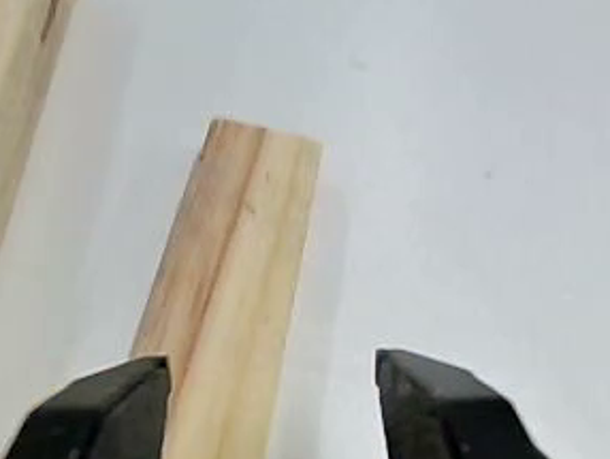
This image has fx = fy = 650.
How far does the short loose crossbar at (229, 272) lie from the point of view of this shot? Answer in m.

About 0.126 m from the camera.

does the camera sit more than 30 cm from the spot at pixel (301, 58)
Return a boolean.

false

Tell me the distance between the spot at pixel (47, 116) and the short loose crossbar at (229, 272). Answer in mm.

64 mm

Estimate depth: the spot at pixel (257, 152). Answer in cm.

Its depth is about 14.2 cm.

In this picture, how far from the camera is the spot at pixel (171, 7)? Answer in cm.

Roughly 18.1 cm from the viewpoint.

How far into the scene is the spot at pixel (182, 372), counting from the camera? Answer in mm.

About 114 mm.

